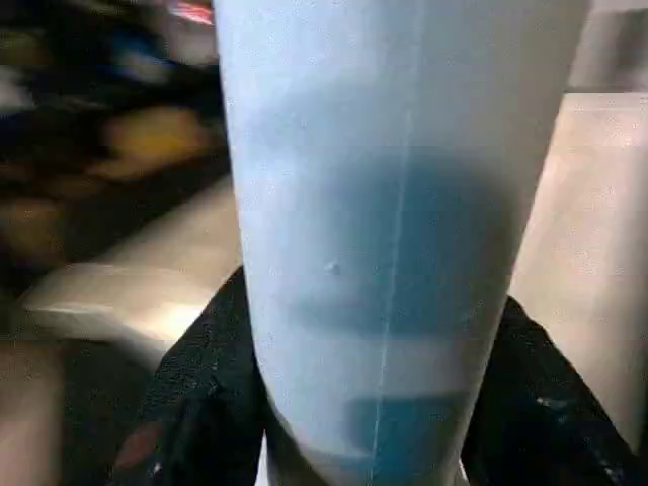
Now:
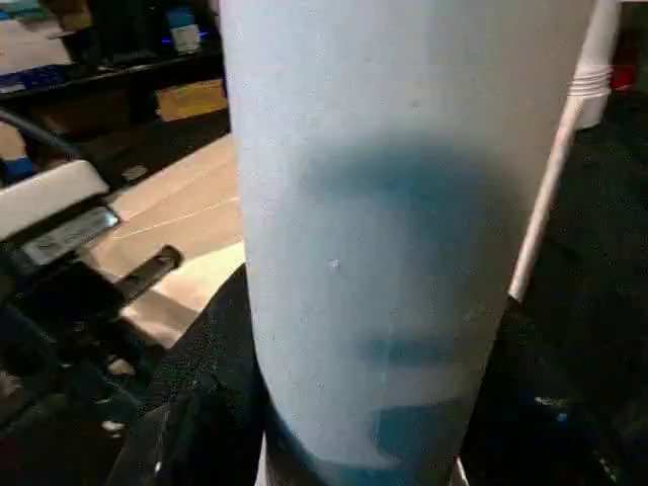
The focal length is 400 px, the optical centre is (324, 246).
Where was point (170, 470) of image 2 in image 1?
on the gripper
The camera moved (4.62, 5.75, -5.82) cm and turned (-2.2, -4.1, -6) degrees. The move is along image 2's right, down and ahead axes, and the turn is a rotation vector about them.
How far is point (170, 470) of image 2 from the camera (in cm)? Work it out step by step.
Same point in image 1: it moves with the camera, so can't triangulate
Estimated depth ≈ 5.5 cm
